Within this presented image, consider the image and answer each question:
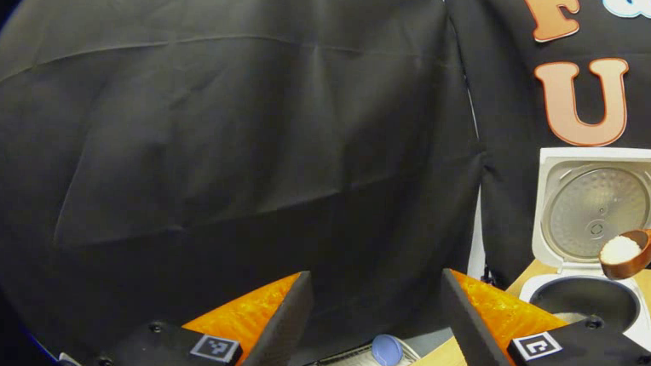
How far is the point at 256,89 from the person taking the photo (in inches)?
19.57

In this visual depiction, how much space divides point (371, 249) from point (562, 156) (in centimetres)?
59.0

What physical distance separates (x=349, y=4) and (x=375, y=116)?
39.7 cm

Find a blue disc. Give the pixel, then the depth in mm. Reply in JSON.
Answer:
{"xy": [387, 350], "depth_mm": 1092}

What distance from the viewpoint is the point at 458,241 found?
100.4cm

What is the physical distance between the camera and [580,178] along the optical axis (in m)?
0.276

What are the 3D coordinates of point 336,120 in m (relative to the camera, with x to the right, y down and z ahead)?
(0.022, -0.163, 0.611)

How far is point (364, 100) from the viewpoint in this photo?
650 mm

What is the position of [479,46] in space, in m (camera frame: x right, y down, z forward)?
(0.601, -0.629, 0.837)

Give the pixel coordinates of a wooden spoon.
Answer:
(645,249)

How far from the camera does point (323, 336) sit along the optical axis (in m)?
0.816

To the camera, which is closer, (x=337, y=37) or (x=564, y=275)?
(x=564, y=275)

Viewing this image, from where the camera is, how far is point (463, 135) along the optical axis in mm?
921

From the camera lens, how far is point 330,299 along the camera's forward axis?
0.743 meters

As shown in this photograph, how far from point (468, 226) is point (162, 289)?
3.593ft

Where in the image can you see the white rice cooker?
[645,333]

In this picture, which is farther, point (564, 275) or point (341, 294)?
point (341, 294)

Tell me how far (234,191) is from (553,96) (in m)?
0.970

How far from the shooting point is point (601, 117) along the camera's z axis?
0.465m

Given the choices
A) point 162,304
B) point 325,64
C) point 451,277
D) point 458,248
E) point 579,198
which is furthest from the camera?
point 458,248
